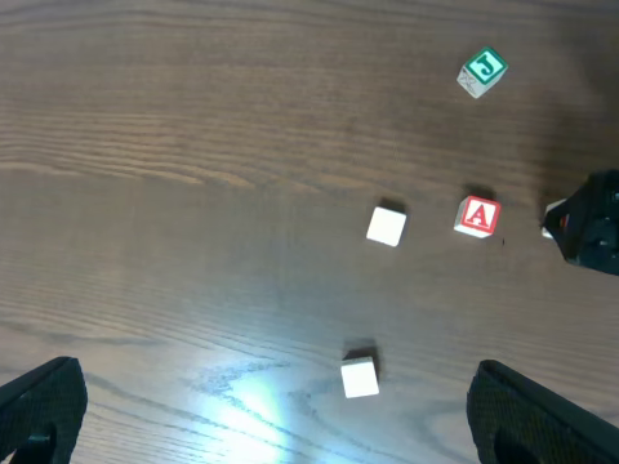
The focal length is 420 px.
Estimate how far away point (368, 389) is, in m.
0.387
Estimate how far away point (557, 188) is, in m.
0.404
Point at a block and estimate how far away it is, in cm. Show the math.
Position in the image: (477, 217)
Opposite edges: (458, 211), (495, 222)
Span in the image = √((495 − 458)² + (222 − 211)²) = 39 px
True span ≈ 3.4 cm
Depth = focal length × true span / span in the image = 420 × 3.4 / 39 = 36.6 cm
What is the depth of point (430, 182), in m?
0.428
